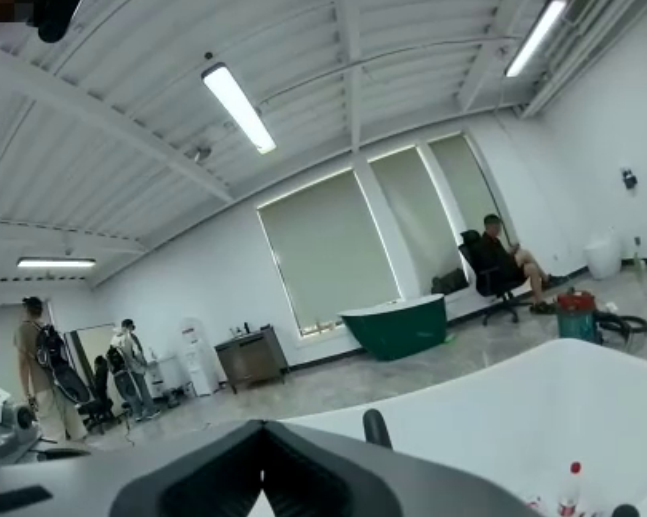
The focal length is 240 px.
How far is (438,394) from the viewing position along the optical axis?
2.403ft

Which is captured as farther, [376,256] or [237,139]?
[376,256]

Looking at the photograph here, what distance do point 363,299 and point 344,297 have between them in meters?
0.269

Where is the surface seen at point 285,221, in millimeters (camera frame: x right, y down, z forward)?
(-550, -563, 3540)

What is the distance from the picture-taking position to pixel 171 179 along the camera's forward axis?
2.493 m

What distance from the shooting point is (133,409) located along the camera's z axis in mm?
2168

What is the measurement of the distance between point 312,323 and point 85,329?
3.932 metres

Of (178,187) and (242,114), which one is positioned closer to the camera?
(242,114)

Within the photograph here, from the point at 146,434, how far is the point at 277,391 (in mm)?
1688

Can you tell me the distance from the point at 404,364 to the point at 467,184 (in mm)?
2656

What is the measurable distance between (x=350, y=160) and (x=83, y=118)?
126.35 inches

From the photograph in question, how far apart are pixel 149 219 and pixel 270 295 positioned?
2.150m

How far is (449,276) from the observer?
10.515ft

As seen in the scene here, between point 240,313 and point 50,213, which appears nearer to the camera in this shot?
point 50,213

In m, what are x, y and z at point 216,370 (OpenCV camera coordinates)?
(-1.673, 1.804, 3.282)

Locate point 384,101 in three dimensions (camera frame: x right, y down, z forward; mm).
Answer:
(814, -1942, 2851)

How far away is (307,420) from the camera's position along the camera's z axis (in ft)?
2.497

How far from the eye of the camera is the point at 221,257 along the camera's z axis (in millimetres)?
3440

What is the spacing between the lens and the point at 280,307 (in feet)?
10.984

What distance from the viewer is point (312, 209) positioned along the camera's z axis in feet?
11.624

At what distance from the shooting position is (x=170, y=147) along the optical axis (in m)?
2.043
